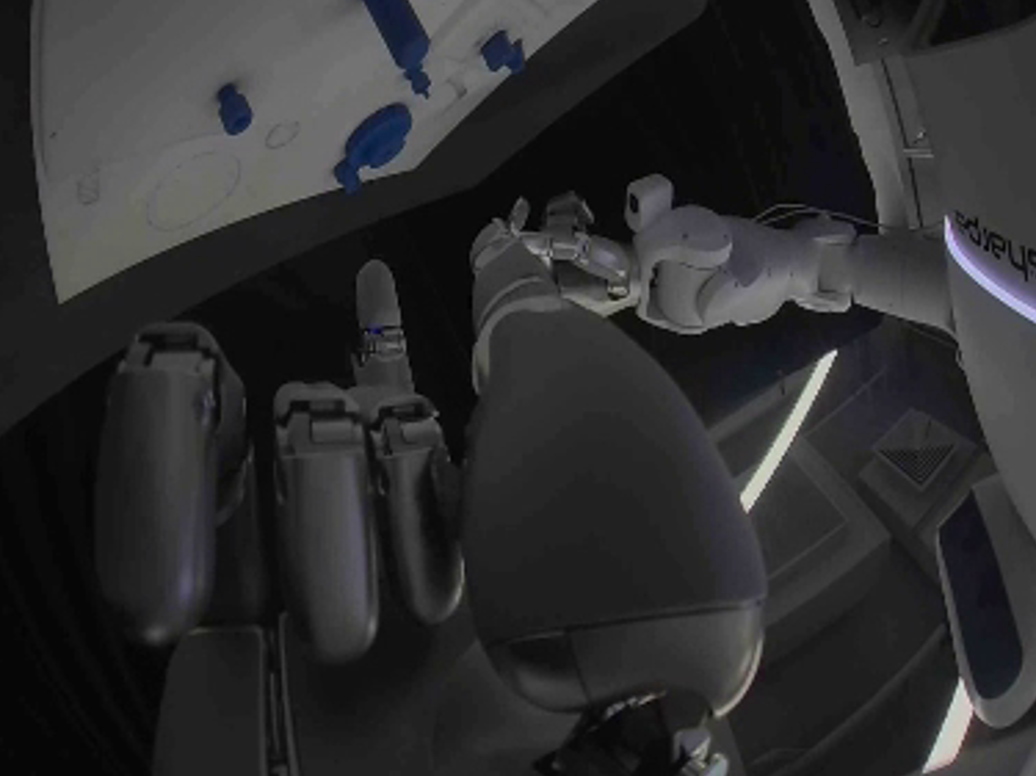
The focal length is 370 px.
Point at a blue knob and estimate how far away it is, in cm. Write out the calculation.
Pixel: (379, 142)
Endpoints: (338, 180), (407, 111)
Size in the image = sqrt((407 - 338)**2 + (180 - 111)**2) = 98 px
Real size ~ 7.6 cm
Distance from the camera = focal length * real size / size in the image = 370 * 7.6 / 98 = 28.7 cm
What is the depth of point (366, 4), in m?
0.121
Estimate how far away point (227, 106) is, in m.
0.119
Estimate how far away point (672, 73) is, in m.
1.034
